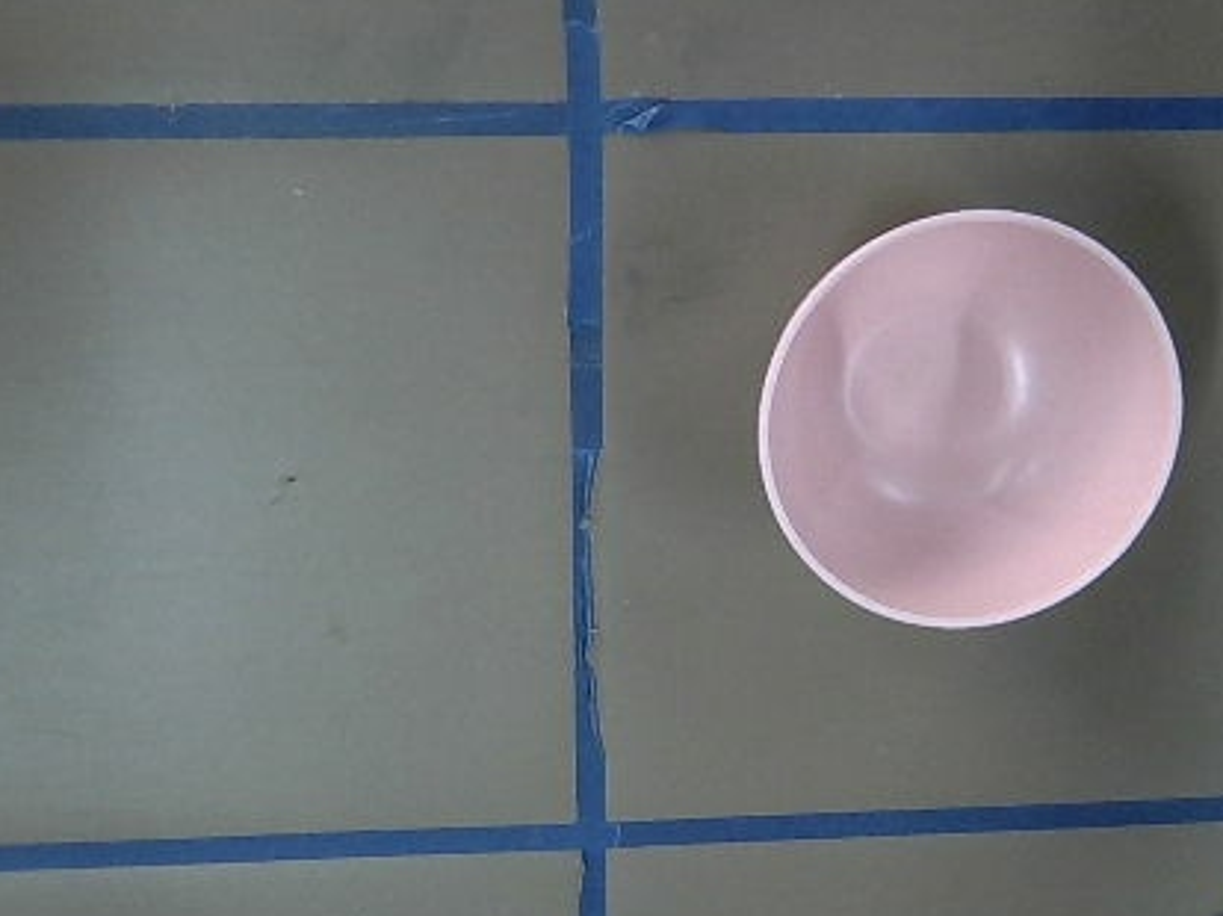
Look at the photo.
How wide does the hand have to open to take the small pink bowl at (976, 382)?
11.7 centimetres
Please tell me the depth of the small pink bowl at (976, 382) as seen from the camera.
42.5 centimetres
